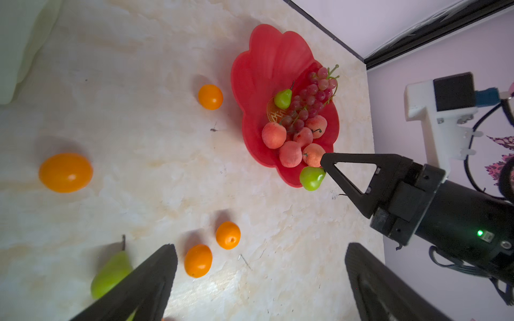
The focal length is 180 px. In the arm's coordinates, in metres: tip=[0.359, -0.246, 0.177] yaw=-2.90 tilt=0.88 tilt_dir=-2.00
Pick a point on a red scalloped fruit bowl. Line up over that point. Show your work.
Red scalloped fruit bowl: pixel (277, 61)
Where the gripper would land: (178, 217)
Error right in the picture ~ 0.148 m
Error up in the picture ~ 0.251 m
Picture right, in the arm's axes = (cos(yaw), sin(yaw)) = (cos(-2.90), sin(-2.90)) = (-0.971, -0.239)
Picture up, in the arm's axes = (-sin(yaw), cos(yaw)) = (0.239, -0.971)
Move = error right * picture right + error up * picture up = 0.148 * (-0.971, -0.239) + 0.251 * (0.239, -0.971) = (-0.084, -0.279) m
New position = tip + move = (0.359, -0.246) + (-0.084, -0.279) = (0.275, -0.525) m
Length of the move = sqrt((-0.084)**2 + (-0.279)**2) = 0.291 m
Lined up before the move (within 0.02 m)? 0.291 >= 0.02, so no
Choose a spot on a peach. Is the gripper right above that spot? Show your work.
Peach: pixel (273, 130)
Where the gripper would land: (178, 217)
Error right in the picture ~ 0.124 m
Error up in the picture ~ 0.117 m
Picture right, in the arm's axes = (cos(yaw), sin(yaw)) = (cos(-2.90), sin(-2.90)) = (-0.971, -0.239)
Picture up, in the arm's axes = (-sin(yaw), cos(yaw)) = (0.239, -0.971)
Move = error right * picture right + error up * picture up = 0.124 * (-0.971, -0.239) + 0.117 * (0.239, -0.971) = (-0.092, -0.143) m
New position = tip + move = (0.359, -0.246) + (-0.092, -0.143) = (0.267, -0.389) m
Length of the move = sqrt((-0.092)**2 + (-0.143)**2) = 0.170 m
Lined up (within 0.02 m)? 0.170 >= 0.02, so no
